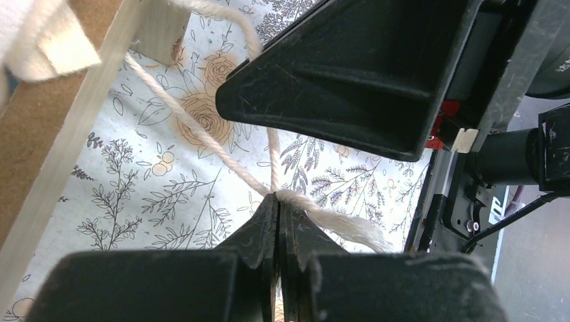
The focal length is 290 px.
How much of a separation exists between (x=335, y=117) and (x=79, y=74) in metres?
0.09

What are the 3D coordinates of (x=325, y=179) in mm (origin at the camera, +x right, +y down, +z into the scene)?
(37, 17, 264)

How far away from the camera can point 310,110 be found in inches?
4.49

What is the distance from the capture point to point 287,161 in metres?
0.25

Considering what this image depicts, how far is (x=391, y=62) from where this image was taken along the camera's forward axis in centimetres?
10.4

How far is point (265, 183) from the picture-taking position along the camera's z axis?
0.781ft

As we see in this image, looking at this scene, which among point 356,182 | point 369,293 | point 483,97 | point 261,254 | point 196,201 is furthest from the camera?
point 356,182

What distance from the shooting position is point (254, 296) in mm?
49

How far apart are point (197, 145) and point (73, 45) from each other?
0.460ft

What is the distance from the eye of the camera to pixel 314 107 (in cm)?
11.3

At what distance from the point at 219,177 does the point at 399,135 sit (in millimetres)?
147

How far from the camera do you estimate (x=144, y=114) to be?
202 millimetres

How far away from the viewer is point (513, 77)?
0.09 meters

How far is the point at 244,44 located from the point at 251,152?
0.294 ft

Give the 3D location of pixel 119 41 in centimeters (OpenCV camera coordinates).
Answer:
(-6.1, -4.4, 10.7)

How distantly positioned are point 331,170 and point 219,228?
0.11m

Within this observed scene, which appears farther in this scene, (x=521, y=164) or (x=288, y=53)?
(x=521, y=164)

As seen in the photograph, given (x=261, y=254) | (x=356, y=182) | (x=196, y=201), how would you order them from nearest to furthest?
1. (x=261, y=254)
2. (x=196, y=201)
3. (x=356, y=182)

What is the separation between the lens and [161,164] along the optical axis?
20.4cm

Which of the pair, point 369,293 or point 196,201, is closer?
point 369,293

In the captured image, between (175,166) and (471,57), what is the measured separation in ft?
0.60

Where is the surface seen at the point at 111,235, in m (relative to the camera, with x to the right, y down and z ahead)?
(-0.111, 0.048, 0.187)

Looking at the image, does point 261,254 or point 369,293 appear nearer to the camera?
point 369,293
